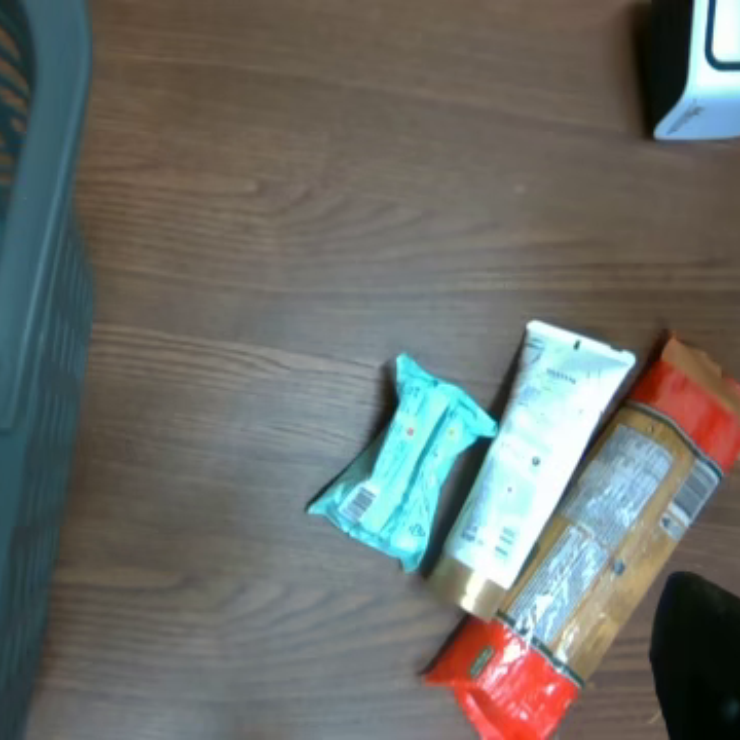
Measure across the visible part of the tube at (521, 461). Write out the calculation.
Real span ≈ 20.6 cm
Edges: (452, 601), (583, 338)
Span in pixels = sqrt((583 - 452)^2 + (601 - 338)^2) = 294 px
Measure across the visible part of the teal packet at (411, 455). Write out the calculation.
Real span ≈ 12.1 cm
Edges: (360, 541), (453, 385)
Span in pixels = sqrt((453 - 360)^2 + (541 - 385)^2) = 182 px
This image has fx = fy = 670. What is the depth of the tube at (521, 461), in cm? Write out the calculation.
Depth = focal length * real span / span in pixels = 670 * 20.6 / 294 = 46.9 cm
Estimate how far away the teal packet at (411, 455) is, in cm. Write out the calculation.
Depth = focal length * real span / span in pixels = 670 * 12.1 / 182 = 44.5 cm
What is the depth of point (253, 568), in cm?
45.5
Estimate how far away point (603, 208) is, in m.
0.52
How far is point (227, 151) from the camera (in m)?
0.49
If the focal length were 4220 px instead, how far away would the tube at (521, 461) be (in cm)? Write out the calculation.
Depth = focal length * real span / span in pixels = 4220 * 20.6 / 294 = 295.7 cm
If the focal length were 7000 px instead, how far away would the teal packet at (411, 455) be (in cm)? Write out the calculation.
Depth = focal length * real span / span in pixels = 7000 * 12.1 / 182 = 465.4 cm
